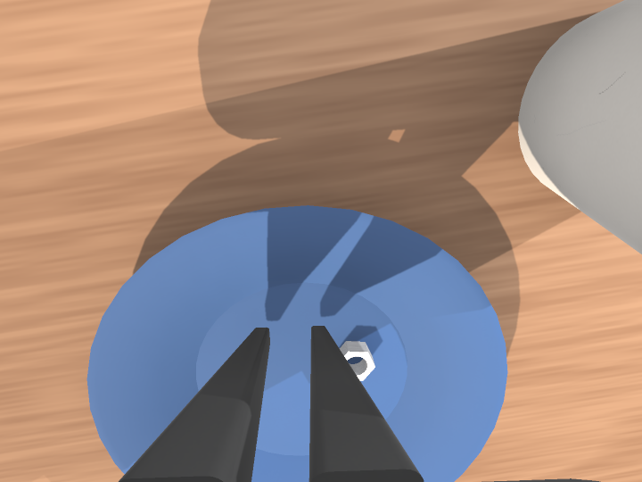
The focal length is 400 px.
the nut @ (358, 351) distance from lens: 14.7 cm.
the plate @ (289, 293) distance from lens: 14.4 cm.
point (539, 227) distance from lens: 14.5 cm.
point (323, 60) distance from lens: 12.1 cm.
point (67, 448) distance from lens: 16.8 cm.
